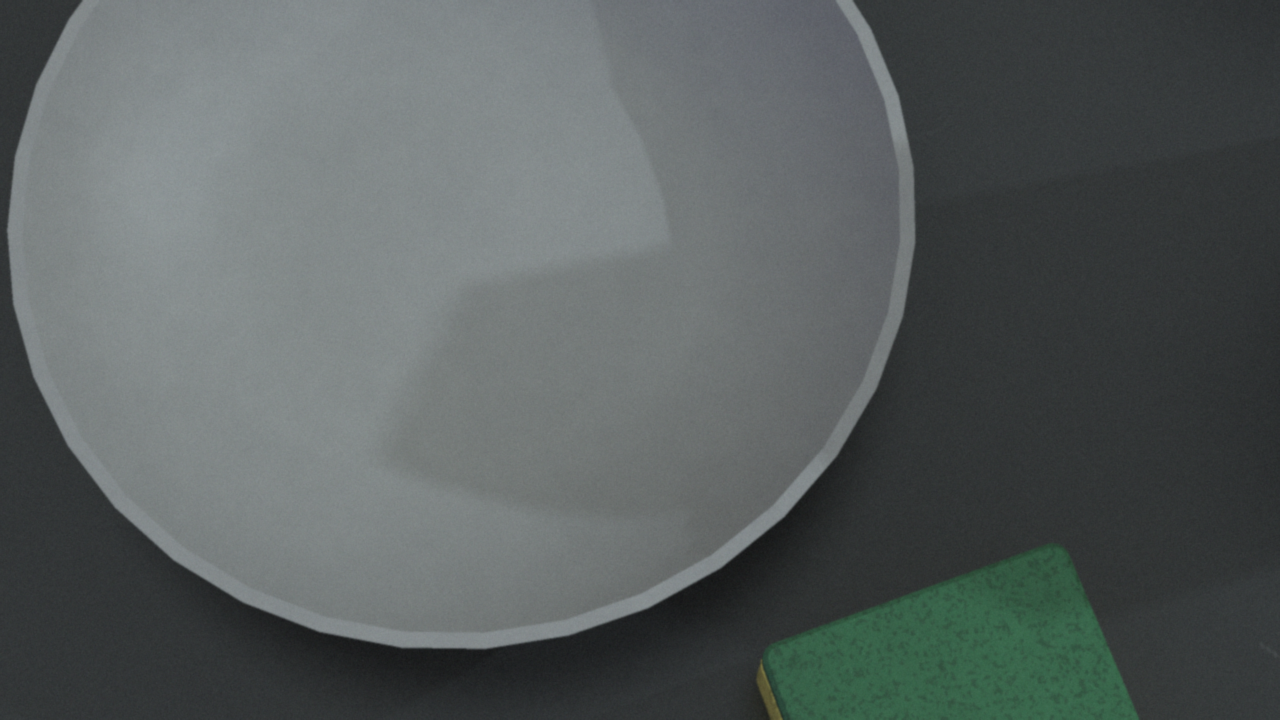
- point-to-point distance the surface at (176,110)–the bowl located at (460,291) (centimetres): 7.2
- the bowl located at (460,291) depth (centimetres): 47.9
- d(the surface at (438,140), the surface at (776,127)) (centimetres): 7.5
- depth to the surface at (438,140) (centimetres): 48.9
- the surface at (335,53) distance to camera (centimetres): 49.1
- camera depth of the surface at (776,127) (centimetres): 47.7
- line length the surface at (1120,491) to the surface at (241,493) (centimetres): 18.3
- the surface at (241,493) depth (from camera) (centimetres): 45.2
